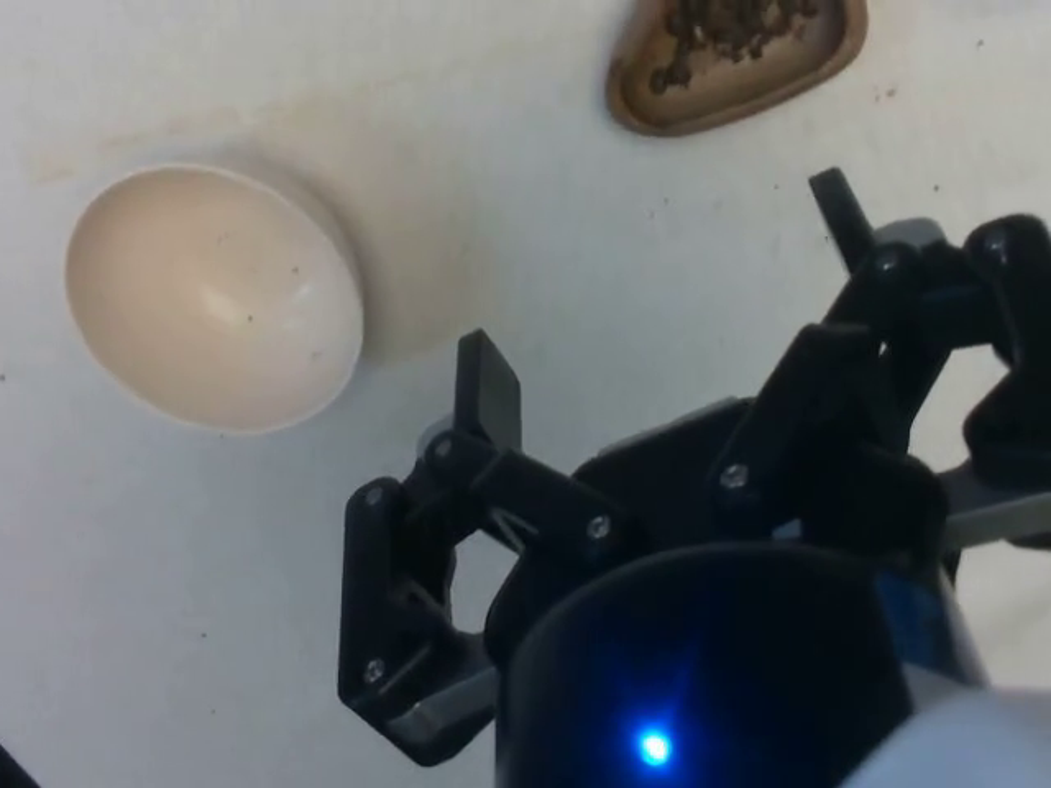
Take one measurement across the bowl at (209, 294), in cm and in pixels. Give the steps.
True size ~ 11.8 cm
Edge pixels: (68, 298), (362, 298)
Size in pixels = 362 - 68 = 294 px
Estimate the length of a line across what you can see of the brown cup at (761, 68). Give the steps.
True size ~ 8.5 cm
Edge pixels: (611, 68), (843, 68)
Size in pixels = 843 - 611 = 232 px
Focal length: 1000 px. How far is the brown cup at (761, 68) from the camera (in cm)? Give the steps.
Distance = focal length * true size / size in pixels = 1000 * 8.5 / 232 = 36.6 cm
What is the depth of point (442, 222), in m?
0.43
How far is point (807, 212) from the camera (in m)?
0.41
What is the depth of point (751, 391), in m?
0.46
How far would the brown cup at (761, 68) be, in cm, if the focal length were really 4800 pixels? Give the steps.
Distance = focal length * true size / size in pixels = 4800 * 8.5 / 232 = 175.9 cm
